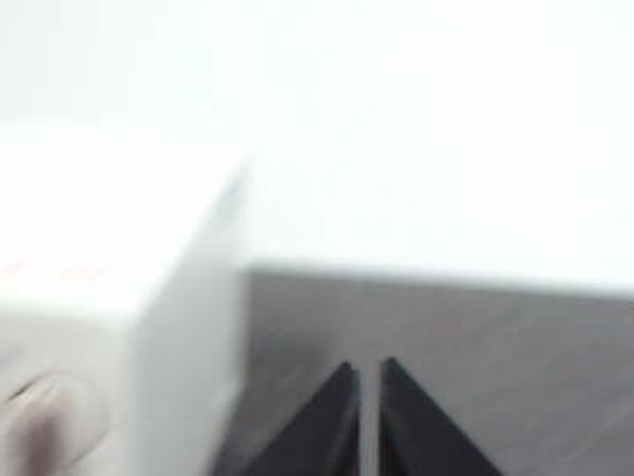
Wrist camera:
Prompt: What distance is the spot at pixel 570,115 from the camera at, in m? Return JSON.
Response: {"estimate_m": 0.715}

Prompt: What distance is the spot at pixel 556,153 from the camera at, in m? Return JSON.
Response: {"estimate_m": 0.731}

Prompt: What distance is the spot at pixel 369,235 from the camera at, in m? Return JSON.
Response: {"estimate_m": 0.784}

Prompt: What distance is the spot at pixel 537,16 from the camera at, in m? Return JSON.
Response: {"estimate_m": 0.682}

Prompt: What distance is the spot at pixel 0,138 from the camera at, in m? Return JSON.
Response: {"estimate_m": 0.472}

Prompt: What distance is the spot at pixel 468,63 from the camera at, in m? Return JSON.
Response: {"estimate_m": 0.704}

